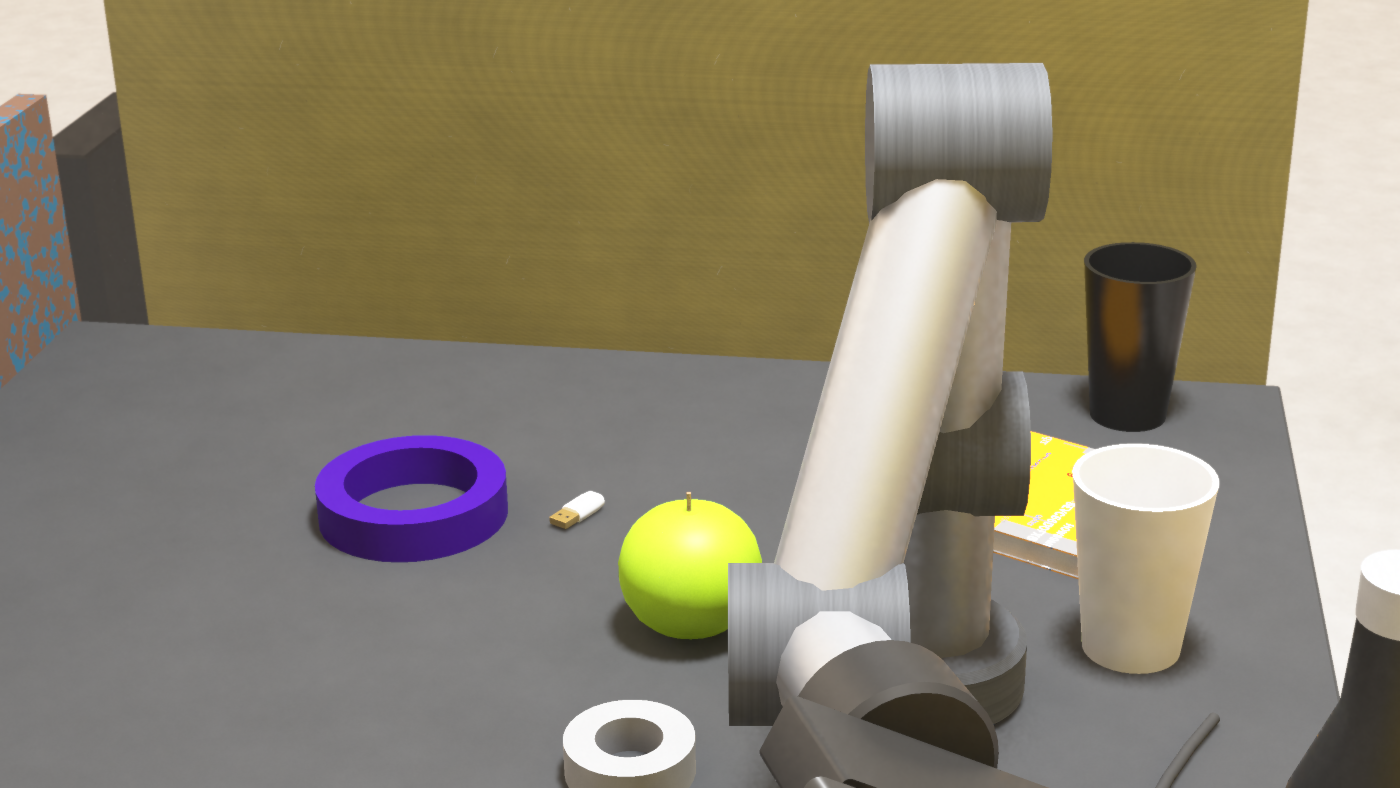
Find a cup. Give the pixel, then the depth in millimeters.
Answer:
(1139,551), 1016 millimeters

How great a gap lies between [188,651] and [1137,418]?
1.903ft

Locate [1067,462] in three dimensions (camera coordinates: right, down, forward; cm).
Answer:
(21.4, 4.0, 122.9)

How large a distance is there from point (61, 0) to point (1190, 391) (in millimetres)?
4564

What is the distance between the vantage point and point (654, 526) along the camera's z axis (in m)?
1.067

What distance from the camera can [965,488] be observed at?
3.147 feet

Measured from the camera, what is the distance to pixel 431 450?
1.238 m

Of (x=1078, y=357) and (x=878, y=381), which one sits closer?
(x=878, y=381)

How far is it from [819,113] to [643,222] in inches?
6.14

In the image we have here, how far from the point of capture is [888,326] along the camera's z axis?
0.881 m

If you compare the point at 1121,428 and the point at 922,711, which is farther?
the point at 1121,428

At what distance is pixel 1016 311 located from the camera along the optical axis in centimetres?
152.9

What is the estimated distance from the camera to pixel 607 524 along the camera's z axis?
1201 mm

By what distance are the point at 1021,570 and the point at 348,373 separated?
0.485 metres

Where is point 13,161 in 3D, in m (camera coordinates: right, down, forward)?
(-0.447, -0.151, 1.376)

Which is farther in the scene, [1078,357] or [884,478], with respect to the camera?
[1078,357]

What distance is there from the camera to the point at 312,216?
62.49 inches

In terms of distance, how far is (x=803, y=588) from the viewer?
2.847ft
